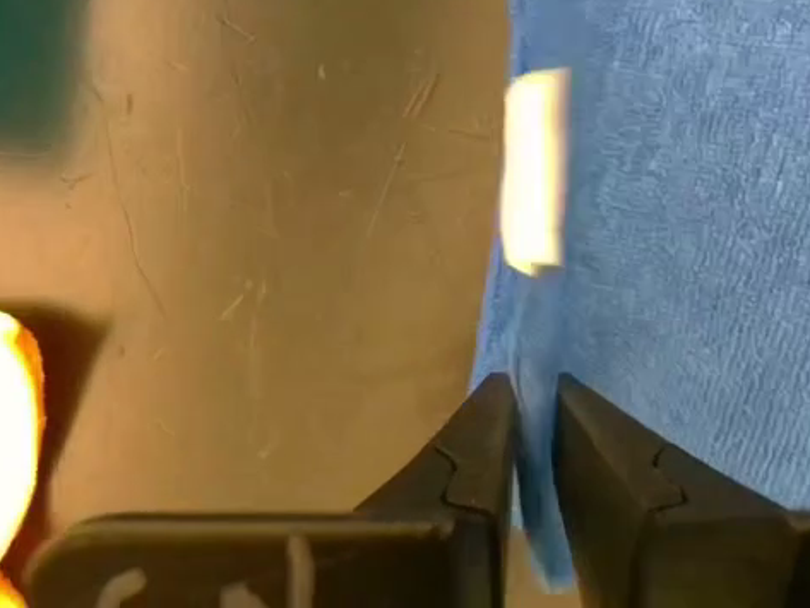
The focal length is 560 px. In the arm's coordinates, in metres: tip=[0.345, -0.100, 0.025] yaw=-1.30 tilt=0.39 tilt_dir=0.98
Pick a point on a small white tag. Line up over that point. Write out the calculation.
Small white tag: pixel (535, 113)
Going straight down, the gripper lands at: (549, 380)
Gap right in the picture ≈ -0.003 m
Gap up in the picture ≈ 0.061 m
Picture right, in the arm's axes = (cos(yaw), sin(yaw)) = (cos(-1.30), sin(-1.30)) = (0.267, -0.964)
Picture up, in the arm's axes = (-sin(yaw), cos(yaw)) = (0.964, 0.267)
Move = gap right · picture right + gap up · picture up = -0.003 · (0.267, -0.964) + 0.061 · (0.964, 0.267) = (0.058, 0.019) m
New position = tip + move = (0.345, -0.100) + (0.058, 0.019) = (0.403, -0.081) m
Length of the move = √(0.058² + 0.019²) = 0.061 m
Lined up before the move (within 0.02 m)? 0.061 ≥ 0.02, so no
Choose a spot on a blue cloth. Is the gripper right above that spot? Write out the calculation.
Blue cloth: pixel (781, 302)
Going straight down, the gripper lands at: (549, 380)
Gap right in the picture ≈ 0.049 m
Gap up in the picture ≈ 0.020 m
Picture right, in the arm's axes = (cos(yaw), sin(yaw)) = (cos(-1.30), sin(-1.30)) = (0.267, -0.964)
Picture up, in the arm's axes = (-sin(yaw), cos(yaw)) = (0.964, 0.267)
Move = gap right · picture right + gap up · picture up = 0.049 · (0.267, -0.964) + 0.020 · (0.964, 0.267) = (0.032, -0.042) m
New position = tip + move = (0.345, -0.100) + (0.032, -0.042) = (0.377, -0.142) m
Length of the move = √(0.032² + (-0.042)²) = 0.053 m
Lined up (within 0.02 m)? 0.053 ≥ 0.02, so no
